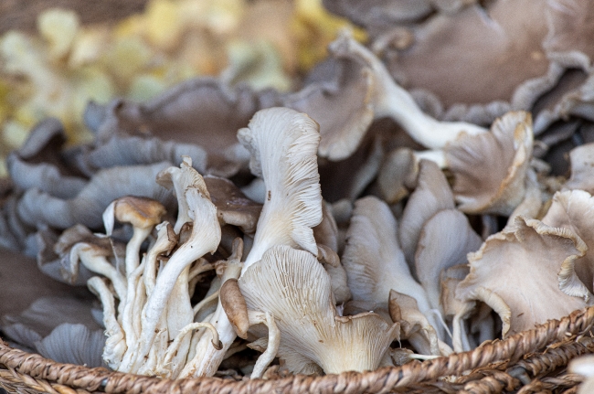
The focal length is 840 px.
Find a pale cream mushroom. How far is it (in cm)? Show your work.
Position in the image: (285, 179)
Edges: (281, 108), (287, 243)
Span in pixels = sqrt((287 - 281)^2 + (243 - 108)^2) = 135 px
Actual span ≈ 6.5 cm
Distance from the camera = focal length * actual span / span in pixels = 840 * 6.5 / 135 = 40.4 cm
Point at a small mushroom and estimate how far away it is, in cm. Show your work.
Position in the image: (378, 258)
Edges: (355, 201), (435, 324)
Span in pixels = sqrt((435 - 355)^2 + (324 - 201)^2) = 147 px
Actual span ≈ 7.7 cm
Distance from the camera = focal length * actual span / span in pixels = 840 * 7.7 / 147 = 44.0 cm
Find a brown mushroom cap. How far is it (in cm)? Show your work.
Position in the image: (521, 265)
Edges: (461, 300), (578, 237)
Span in pixels = sqrt((578 - 461)^2 + (300 - 237)^2) = 133 px
Actual span ≈ 6.4 cm
Distance from the camera = focal length * actual span / span in pixels = 840 * 6.4 / 133 = 40.4 cm
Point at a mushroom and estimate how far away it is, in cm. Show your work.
Position in the image: (177, 264)
Edges: (139, 368), (203, 180)
Span in pixels = sqrt((203 - 139)^2 + (368 - 180)^2) = 199 px
Actual span ≈ 9.6 cm
Distance from the camera = focal length * actual span / span in pixels = 840 * 9.6 / 199 = 40.5 cm
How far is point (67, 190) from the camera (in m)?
0.510
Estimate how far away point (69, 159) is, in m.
0.575
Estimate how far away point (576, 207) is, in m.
0.404
